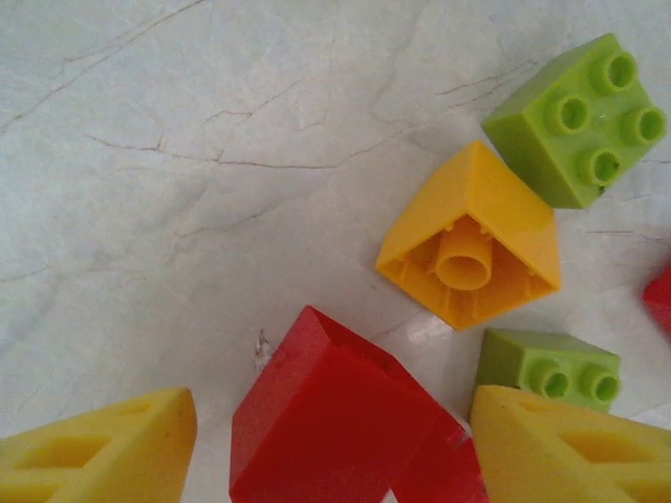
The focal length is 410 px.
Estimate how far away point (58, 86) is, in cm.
9.5
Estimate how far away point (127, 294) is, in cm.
10.4
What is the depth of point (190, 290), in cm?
10.7
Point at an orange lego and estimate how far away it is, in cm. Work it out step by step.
Pixel: (472, 250)
Endpoints: (417, 194), (531, 300)
Size in pixels = √((531 - 417)² + (300 - 194)²) = 156 px
Physical size ≈ 3.9 cm
Distance from the camera = focal length × physical size / size in pixels = 410 × 3.9 / 156 = 10.2 cm
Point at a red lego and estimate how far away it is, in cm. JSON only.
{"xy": [333, 419], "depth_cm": 8.6}
